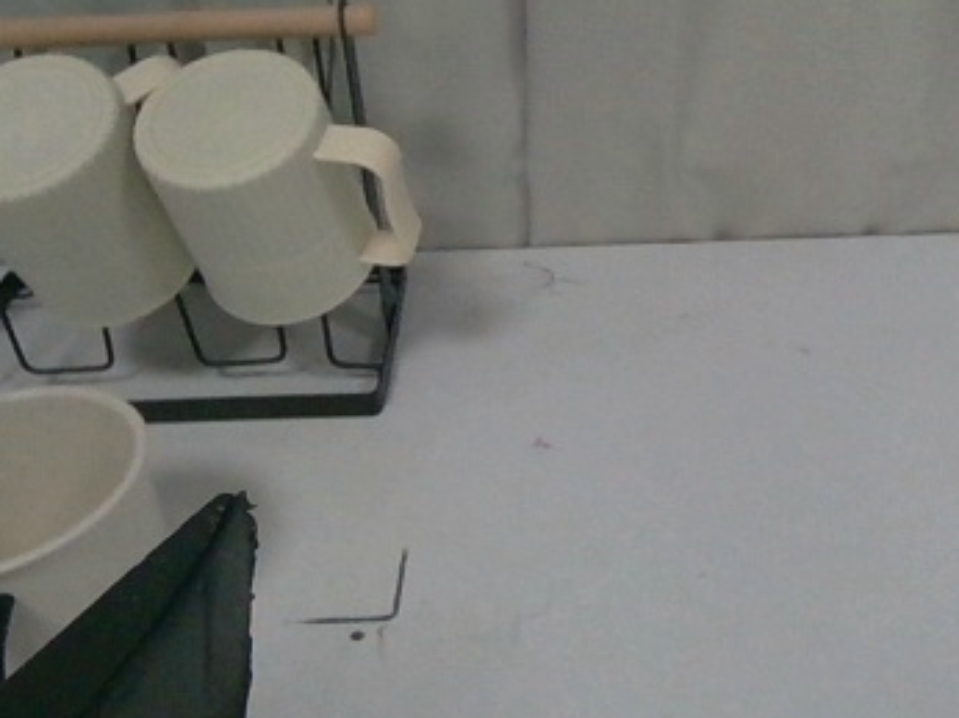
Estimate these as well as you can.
The left/right gap between the gripper fingers and the cup near (x=250, y=167) measures 130mm to the left.
From the viewpoint of this photo, the cup near (x=250, y=167) is 419mm away.
